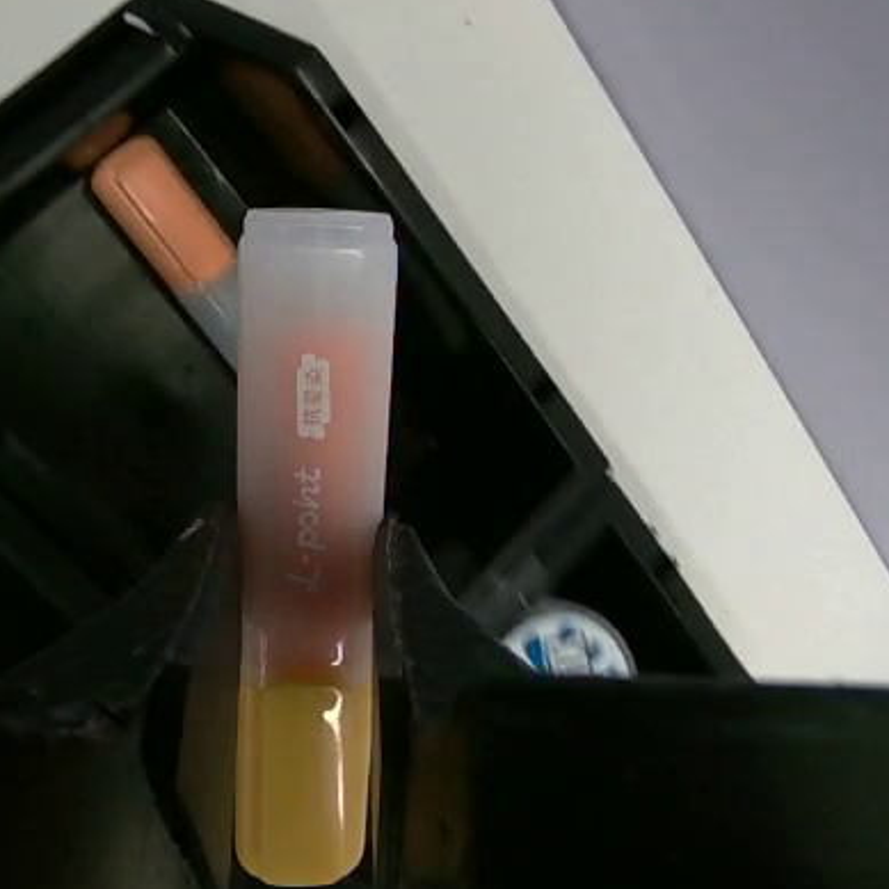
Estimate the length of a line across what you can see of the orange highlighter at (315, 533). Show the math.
Real size ≈ 11.4 cm
Opposite edges: (314, 885), (317, 211)
Size in pixels = √((317 − 314)² + (885 − 211)²) = 674 px
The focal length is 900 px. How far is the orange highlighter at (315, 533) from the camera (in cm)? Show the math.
Distance = focal length × real size / size in pixels = 900 × 11.4 / 674 = 15.2 cm
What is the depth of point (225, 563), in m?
0.120
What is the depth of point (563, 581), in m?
0.266
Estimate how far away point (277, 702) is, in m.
0.149
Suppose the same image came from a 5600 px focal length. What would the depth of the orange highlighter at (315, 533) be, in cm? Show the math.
Distance = focal length × real size / size in pixels = 5600 × 11.4 / 674 = 94.7 cm
